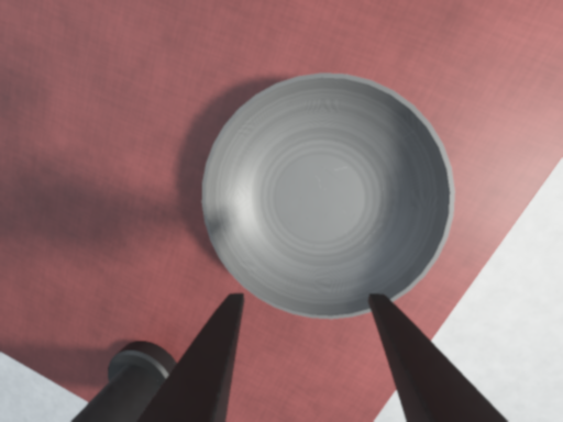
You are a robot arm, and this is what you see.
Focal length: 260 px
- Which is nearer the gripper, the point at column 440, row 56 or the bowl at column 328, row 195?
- The bowl.
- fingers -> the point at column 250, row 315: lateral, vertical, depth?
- Left: 0.047 m / down: 0.136 m / forward: 0.107 m.
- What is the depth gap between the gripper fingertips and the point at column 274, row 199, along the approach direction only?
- Around 0.130 m.
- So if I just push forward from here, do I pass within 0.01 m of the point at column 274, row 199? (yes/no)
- No.
